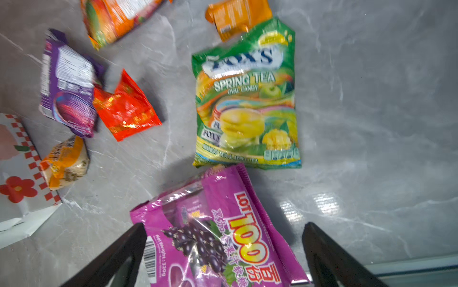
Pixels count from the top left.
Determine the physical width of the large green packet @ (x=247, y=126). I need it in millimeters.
120 millimeters
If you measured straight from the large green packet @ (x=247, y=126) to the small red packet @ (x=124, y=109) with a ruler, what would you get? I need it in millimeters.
175 millimeters
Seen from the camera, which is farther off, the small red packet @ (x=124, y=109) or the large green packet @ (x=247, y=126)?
the small red packet
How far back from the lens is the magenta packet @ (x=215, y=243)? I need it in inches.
6.1 inches
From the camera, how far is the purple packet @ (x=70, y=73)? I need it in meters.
0.257 meters
